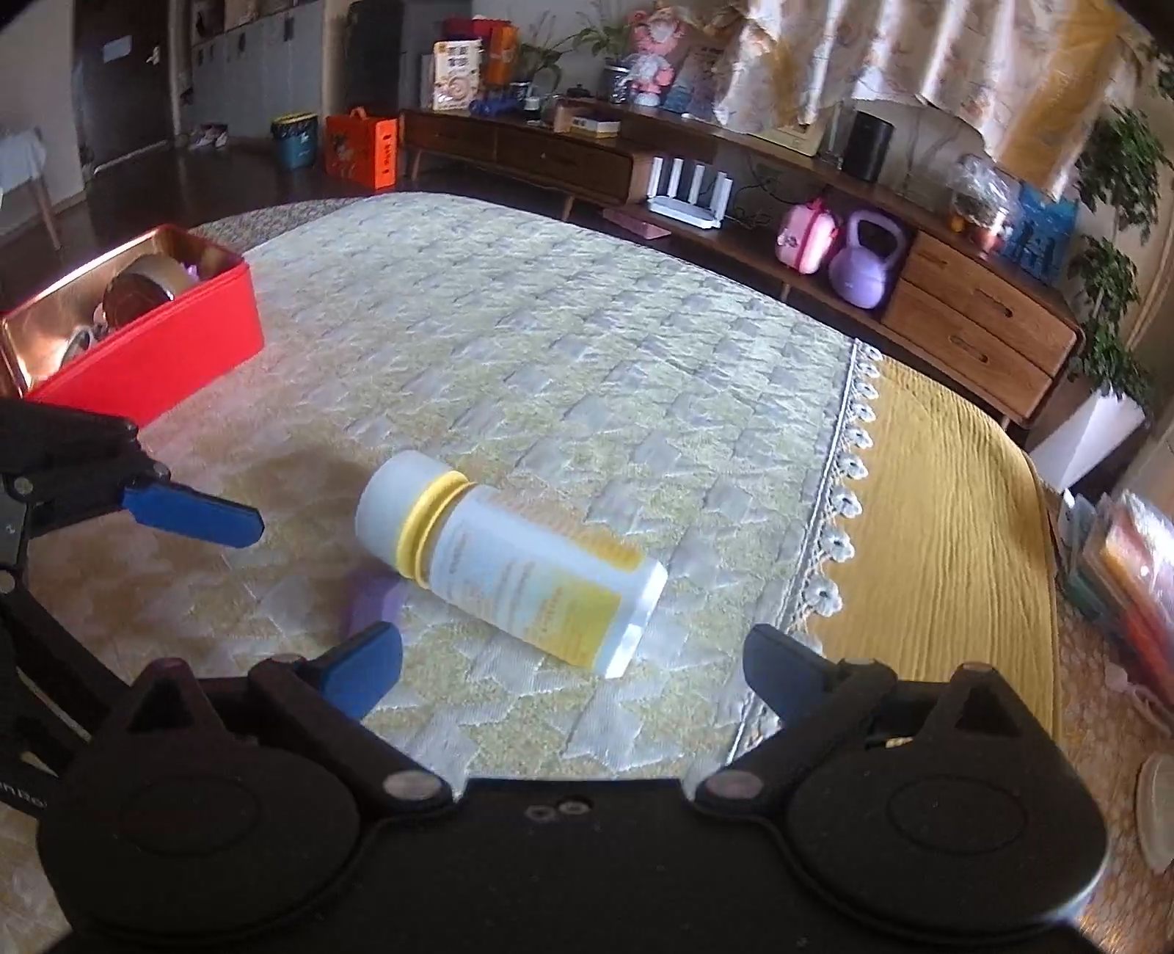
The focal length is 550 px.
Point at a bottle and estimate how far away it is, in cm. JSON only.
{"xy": [552, 581], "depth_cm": 17.1}
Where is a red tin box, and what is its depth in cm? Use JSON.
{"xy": [181, 346], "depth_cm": 24.8}
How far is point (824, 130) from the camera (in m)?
1.231
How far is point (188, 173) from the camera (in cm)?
231.8
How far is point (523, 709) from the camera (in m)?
0.183
